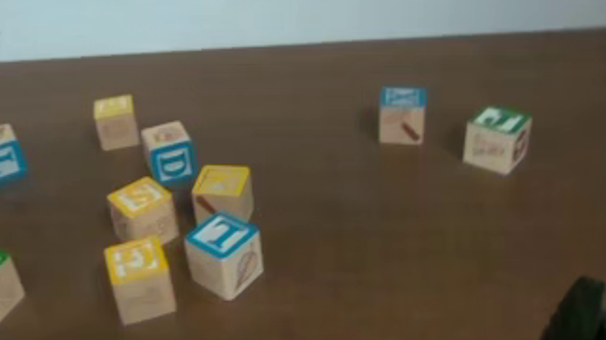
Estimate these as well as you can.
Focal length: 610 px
Answer this for the image: point <326, 34> closer to the camera than point <298, 168>? Yes or no?
Answer:
no
Distance from point <298, 168> to point <326, 34>? Write numbers in words.
Answer:
twenty-three centimetres
Which of these two is further from the camera: point <98, 47>, point <439, 100>?
Answer:
point <98, 47>
Length of the straight line joining point <439, 100> and point <486, 305>? Write numbers in words.
Answer:
twenty-two centimetres
how far is point <15, 94> from point <542, 164> in real life
Write numbers in words.
Answer:
forty-six centimetres
If you measured from the camera, would point <542, 164> or point <486, 305> be closer?
Answer:
point <486, 305>
How far does point <15, 94> lie from the point of view of this shot? Write numbers in words.
Answer:
fifty-seven centimetres
